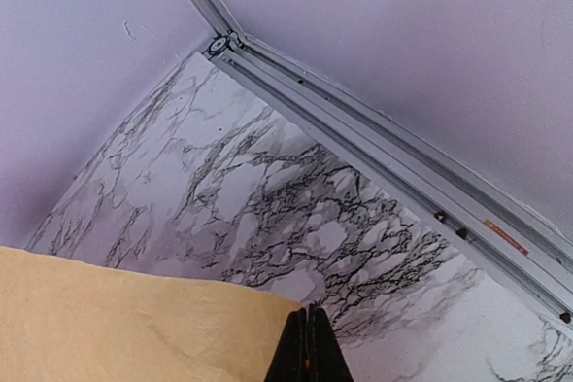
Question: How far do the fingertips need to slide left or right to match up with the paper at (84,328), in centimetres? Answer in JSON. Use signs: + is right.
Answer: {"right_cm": -14.1}

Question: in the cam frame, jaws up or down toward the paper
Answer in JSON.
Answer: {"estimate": "down"}

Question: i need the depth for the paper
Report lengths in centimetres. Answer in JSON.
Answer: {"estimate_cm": 16.4}

